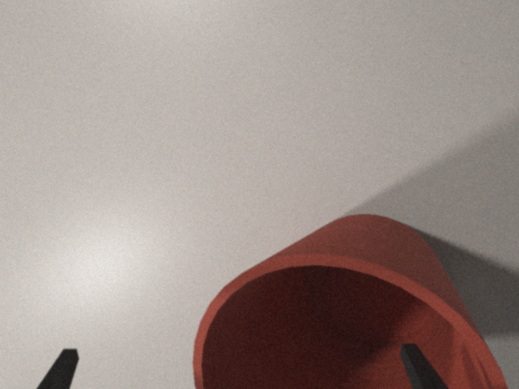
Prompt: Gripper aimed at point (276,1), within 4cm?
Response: No.

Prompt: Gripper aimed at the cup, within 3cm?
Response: No.

